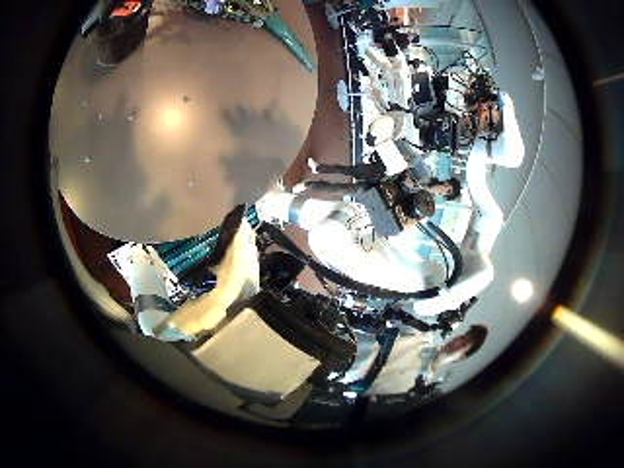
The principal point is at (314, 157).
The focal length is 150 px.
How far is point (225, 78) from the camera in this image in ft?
0.856

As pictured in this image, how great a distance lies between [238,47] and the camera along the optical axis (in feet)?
0.882

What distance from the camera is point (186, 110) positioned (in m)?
0.206

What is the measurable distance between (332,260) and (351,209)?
0.135m

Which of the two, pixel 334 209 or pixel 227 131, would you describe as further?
pixel 334 209

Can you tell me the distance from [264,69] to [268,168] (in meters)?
0.269

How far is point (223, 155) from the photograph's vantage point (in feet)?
0.927

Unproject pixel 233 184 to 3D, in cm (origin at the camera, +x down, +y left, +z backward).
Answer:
(5.8, 18.4, -30.6)

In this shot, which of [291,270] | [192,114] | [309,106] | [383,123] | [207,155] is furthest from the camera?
[309,106]

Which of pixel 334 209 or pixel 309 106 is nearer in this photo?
pixel 334 209

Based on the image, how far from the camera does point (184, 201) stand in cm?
21.3

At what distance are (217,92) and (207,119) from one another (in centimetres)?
6.1

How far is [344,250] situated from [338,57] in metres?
3.205

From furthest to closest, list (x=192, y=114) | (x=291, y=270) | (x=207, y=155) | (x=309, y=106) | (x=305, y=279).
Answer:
1. (x=305, y=279)
2. (x=309, y=106)
3. (x=291, y=270)
4. (x=207, y=155)
5. (x=192, y=114)

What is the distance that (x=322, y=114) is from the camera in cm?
218.3

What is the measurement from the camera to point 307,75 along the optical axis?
0.500 m

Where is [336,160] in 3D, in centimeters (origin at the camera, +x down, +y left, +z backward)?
(4.0, -40.7, -271.7)

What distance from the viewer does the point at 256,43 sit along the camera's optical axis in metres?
0.305

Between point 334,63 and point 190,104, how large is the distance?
2.832 metres

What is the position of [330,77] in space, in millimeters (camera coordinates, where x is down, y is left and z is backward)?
(-1402, -276, -2324)

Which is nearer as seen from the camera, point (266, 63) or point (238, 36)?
point (238, 36)

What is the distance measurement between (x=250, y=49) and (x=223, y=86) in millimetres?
130

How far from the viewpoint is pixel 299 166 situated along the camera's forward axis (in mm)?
1792
